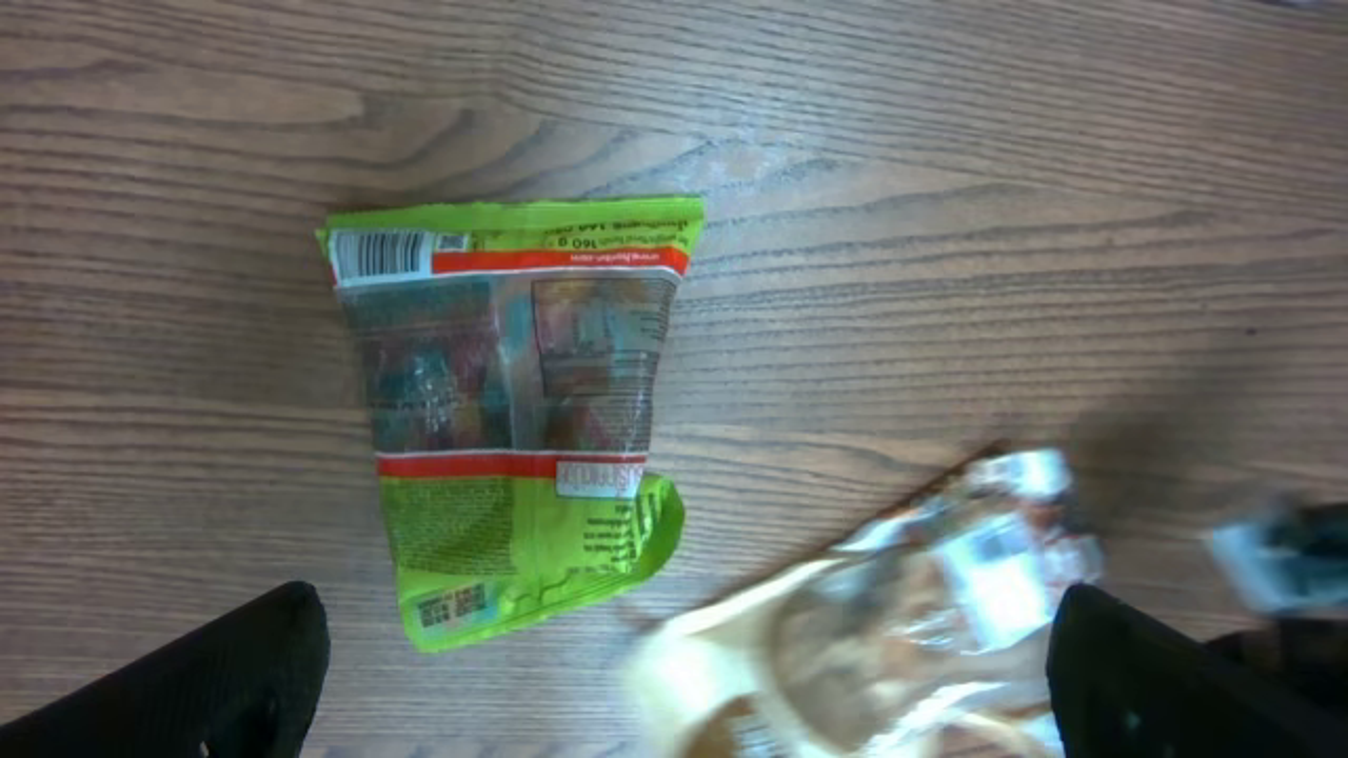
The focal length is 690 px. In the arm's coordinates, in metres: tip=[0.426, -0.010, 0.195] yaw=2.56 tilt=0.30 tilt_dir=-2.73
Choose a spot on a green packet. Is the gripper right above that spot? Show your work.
Green packet: at (508, 297)
Spot straight below the gripper: (602, 389)
Error right in the picture: about -0.033 m
Error up in the picture: about 0.031 m
Picture right, in the arm's axes = (cos(yaw), sin(yaw)) = (cos(2.56), sin(2.56)) = (-0.836, 0.549)
Picture up, in the arm's axes = (-sin(yaw), cos(yaw)) = (-0.549, -0.836)
Move = error right * picture right + error up * picture up = -0.033 * (-0.836, 0.549) + 0.031 * (-0.549, -0.836) = (0.011, -0.044) m
New position = tip + move = (0.426, -0.010) + (0.011, -0.044) = (0.437, -0.054) m
Distance to move = sqrt(0.011^2 + (-0.044)^2) = 0.045 m
Lined up (within 0.02 m)? 0.045 >= 0.02, so no
